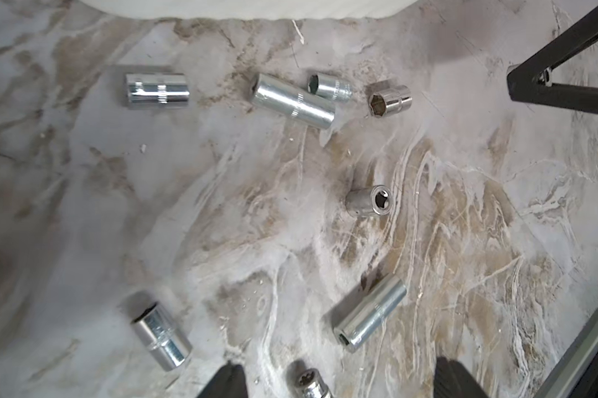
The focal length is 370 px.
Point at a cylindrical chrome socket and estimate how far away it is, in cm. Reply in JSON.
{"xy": [387, 293], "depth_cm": 22.0}
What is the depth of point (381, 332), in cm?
23.2
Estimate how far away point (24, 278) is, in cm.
14.3
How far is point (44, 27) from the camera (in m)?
0.16
